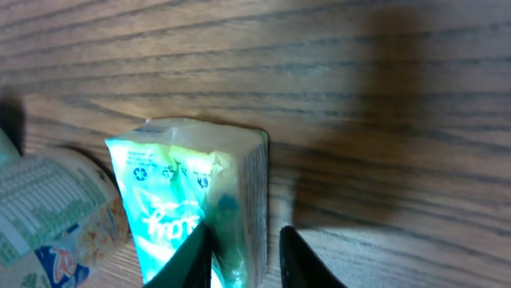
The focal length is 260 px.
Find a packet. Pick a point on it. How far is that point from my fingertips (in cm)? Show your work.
Where the fingertips would meet: pixel (252, 238), depth ≈ 9.5 cm
Packet: pixel (190, 163), depth ≈ 8.3 cm
Forward = object depth − fingertip depth = 8.3 − 9.5 = -1.2 cm
Right of the fingertips ≈ -2.0 cm
Down from the fingertips ≈ -2.8 cm
Distance = √(forward² + right² + down²) = √((-1.2)² + (-2.0)² + (-2.8)²) = 3.6 cm
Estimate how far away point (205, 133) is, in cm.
9.2
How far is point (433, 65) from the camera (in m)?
0.068
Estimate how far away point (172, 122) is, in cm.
10.3
